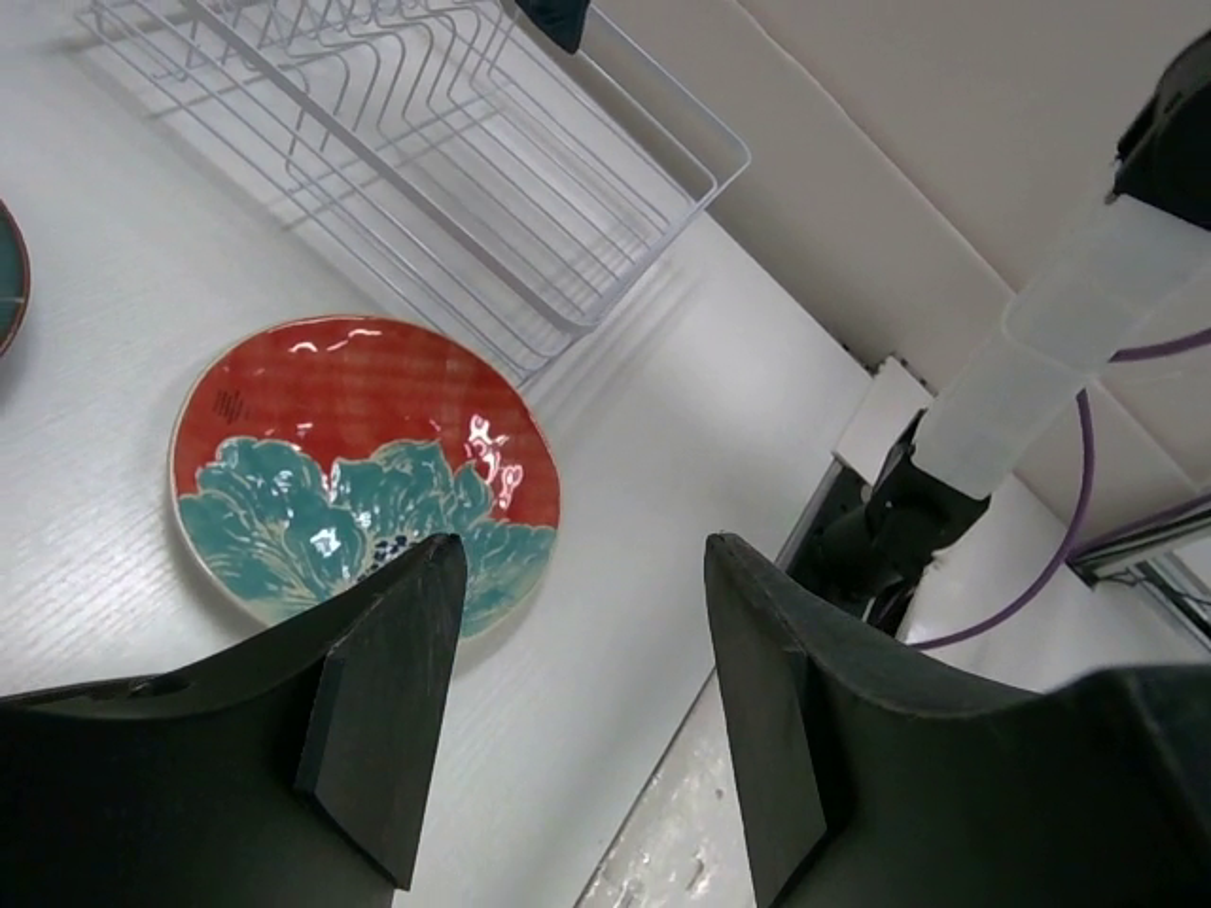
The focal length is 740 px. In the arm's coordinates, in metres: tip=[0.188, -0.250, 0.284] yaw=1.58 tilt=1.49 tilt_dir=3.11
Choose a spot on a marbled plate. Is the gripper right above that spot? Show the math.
Marbled plate: at (337, 439)
Spot straight below the gripper: (335, 785)
Offset right in the picture: about -0.037 m
Offset up in the picture: about 0.182 m
Picture right, in the arm's axes = (cos(yaw), sin(yaw)) = (cos(1.58), sin(1.58)) = (-0.009, 1.000)
Picture up, in the arm's axes = (-sin(yaw), cos(yaw)) = (-1.000, -0.009)
Move = offset right * picture right + offset up * picture up = -0.037 * (-0.009, 1.000) + 0.182 * (-1.000, -0.009) = (-0.182, -0.039) m
Goal = tip + move = (0.188, -0.250) + (-0.182, -0.039) = (0.006, -0.289) m
Length of the move = sqrt((-0.182)^2 + (-0.039)^2) = 0.186 m
Lined up (within 0.02 m)? 0.186 >= 0.02, so no
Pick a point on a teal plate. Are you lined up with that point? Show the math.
Teal plate: at (14, 260)
Spot straight below the gripper: (335, 785)
Offset right in the picture: about -0.209 m
Offset up in the picture: about 0.222 m
Picture right, in the arm's axes = (cos(yaw), sin(yaw)) = (cos(1.58), sin(1.58)) = (-0.009, 1.000)
Picture up, in the arm's axes = (-sin(yaw), cos(yaw)) = (-1.000, -0.009)
Move = offset right * picture right + offset up * picture up = -0.209 * (-0.009, 1.000) + 0.222 * (-1.000, -0.009) = (-0.220, -0.211) m
Goal = tip + move = (0.188, -0.250) + (-0.220, -0.211) = (-0.032, -0.461) m
Length of the move = sqrt((-0.220)^2 + (-0.211)^2) = 0.305 m
Lined up (within 0.02 m)? 0.305 >= 0.02, so no
